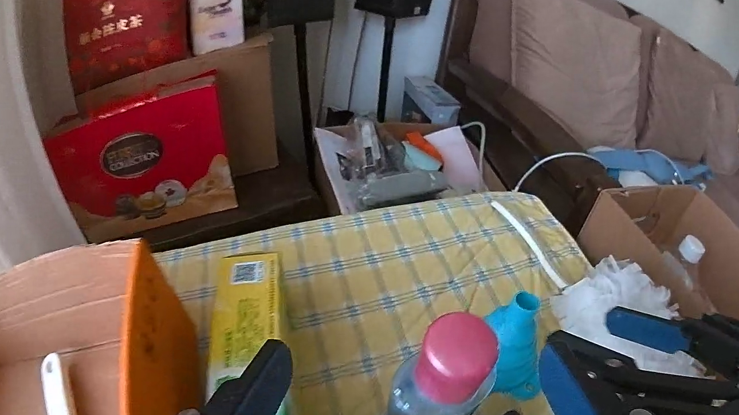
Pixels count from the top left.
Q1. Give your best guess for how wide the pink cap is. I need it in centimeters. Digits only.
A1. 2.6

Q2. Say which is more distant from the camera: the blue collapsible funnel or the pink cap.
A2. blue collapsible funnel

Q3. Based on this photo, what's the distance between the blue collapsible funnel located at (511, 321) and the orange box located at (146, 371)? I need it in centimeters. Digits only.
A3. 20.5

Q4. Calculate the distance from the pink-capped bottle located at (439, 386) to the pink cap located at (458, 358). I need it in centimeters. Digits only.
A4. 1.5

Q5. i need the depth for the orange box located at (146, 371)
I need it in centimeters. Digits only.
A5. 12.5

